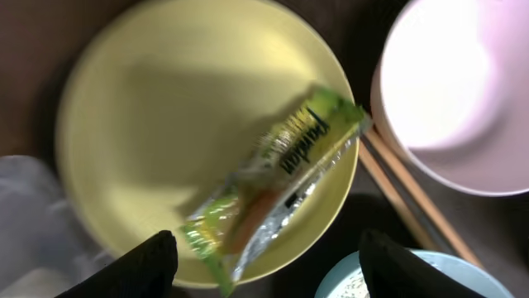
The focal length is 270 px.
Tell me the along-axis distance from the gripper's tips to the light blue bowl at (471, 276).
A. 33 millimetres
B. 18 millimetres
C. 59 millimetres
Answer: A
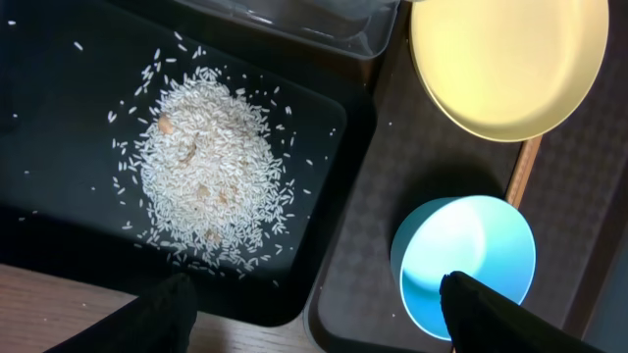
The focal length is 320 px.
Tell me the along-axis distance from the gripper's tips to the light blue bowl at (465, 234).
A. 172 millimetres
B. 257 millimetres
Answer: A
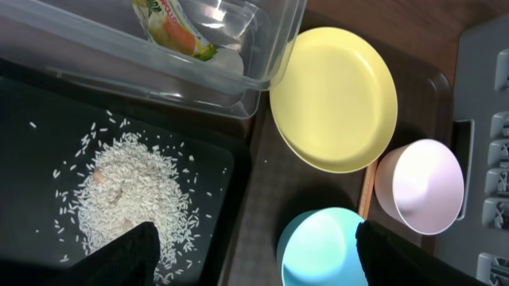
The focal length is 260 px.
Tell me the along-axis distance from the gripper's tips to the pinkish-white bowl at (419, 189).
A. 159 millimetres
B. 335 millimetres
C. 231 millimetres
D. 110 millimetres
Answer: C
